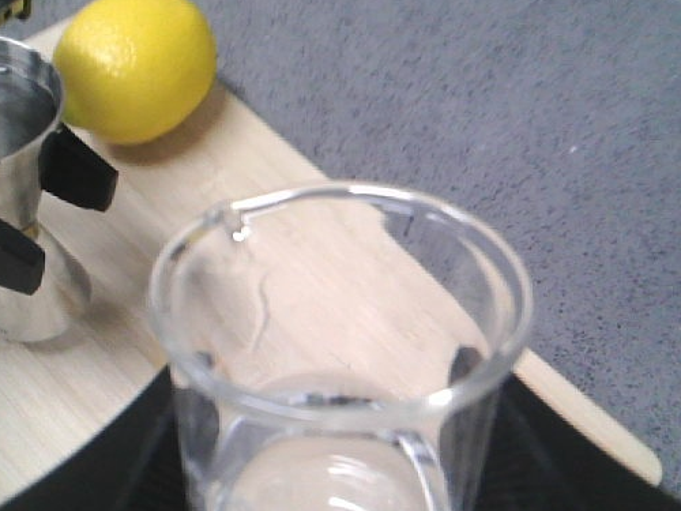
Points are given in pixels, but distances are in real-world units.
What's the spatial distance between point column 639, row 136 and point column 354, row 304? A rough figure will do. roughly 0.36 metres
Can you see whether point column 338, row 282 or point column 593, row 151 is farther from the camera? point column 593, row 151
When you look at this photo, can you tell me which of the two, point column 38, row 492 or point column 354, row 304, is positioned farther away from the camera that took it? point column 354, row 304
